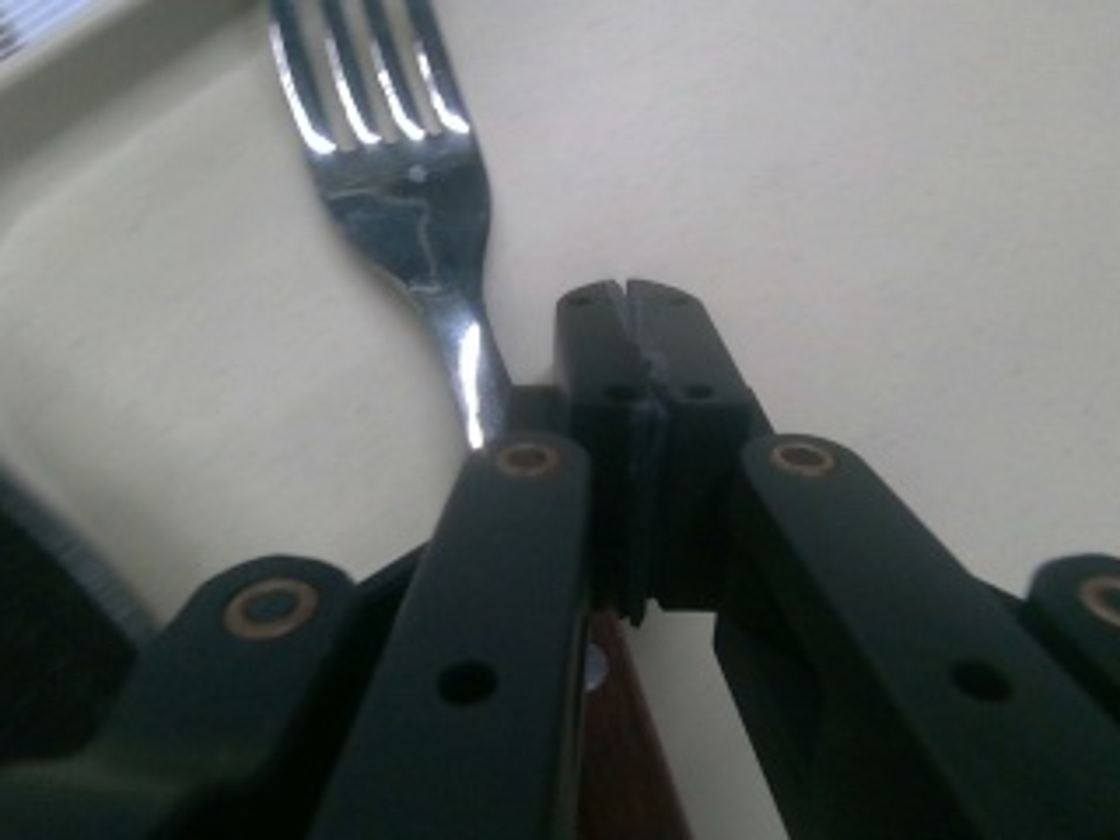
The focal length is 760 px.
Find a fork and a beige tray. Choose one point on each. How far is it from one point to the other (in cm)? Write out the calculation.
Fork: pixel (376, 110), depth ~ 11.2 cm
Beige tray: pixel (971, 201), depth ~ 12.6 cm
Gap in the image plane ~ 9.6 cm
Depth gap = 12.6 - 11.2 = 1.4 cm
Straight-line distance = sqrt(gap in the image plane**2 + depth gap**2) = sqrt(9.6**2 + 1.4**2) = 9.7 cm
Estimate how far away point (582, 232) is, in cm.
11.6
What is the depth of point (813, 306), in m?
0.119
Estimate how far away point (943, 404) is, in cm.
12.0
